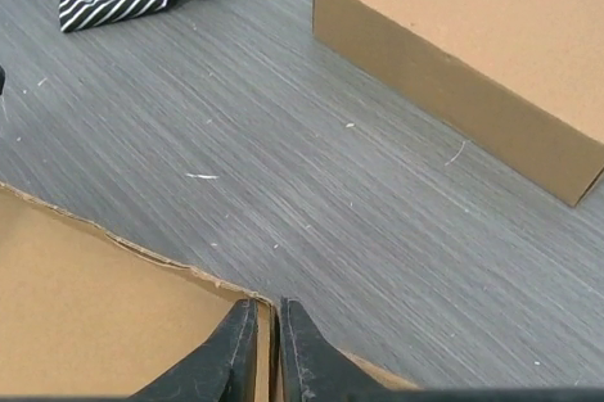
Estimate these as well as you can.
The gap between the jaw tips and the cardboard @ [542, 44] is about 316 millimetres.
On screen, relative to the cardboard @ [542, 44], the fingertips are lower.
